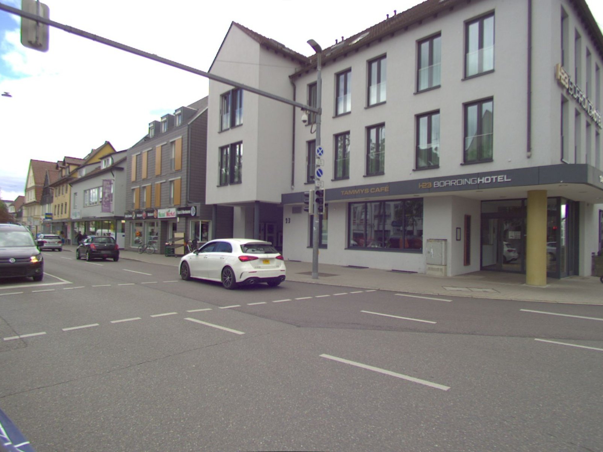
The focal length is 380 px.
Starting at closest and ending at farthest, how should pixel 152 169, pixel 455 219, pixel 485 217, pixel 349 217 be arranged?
pixel 455 219 < pixel 485 217 < pixel 349 217 < pixel 152 169

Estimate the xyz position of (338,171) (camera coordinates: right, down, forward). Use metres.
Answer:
(1.94, -2.76, 19.84)

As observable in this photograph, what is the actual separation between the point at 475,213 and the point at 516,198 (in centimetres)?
166

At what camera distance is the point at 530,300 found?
414 inches

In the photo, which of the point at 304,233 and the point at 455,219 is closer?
the point at 455,219

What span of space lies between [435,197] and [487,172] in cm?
206

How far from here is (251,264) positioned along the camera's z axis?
31.8 ft

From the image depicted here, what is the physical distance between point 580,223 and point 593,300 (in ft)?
23.5

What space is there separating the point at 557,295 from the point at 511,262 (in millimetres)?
7657

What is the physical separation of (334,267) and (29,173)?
7693 cm

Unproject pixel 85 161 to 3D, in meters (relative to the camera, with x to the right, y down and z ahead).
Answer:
(-34.23, -9.90, 58.43)

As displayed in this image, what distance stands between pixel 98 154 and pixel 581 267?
55.4 m

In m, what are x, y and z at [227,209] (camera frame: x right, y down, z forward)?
(-5.15, -1.11, 25.80)

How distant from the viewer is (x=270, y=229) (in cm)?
2691

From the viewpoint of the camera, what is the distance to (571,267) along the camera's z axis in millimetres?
15612

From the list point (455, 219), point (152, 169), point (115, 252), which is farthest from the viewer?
point (152, 169)

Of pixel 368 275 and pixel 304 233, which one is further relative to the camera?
pixel 304 233

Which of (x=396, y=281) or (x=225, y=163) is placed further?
(x=225, y=163)

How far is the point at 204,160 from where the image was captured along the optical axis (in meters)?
26.4

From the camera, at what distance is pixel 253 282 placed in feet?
31.7

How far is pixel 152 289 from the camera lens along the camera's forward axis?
1060cm

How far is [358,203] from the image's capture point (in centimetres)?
1851

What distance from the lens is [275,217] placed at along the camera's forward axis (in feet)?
91.3
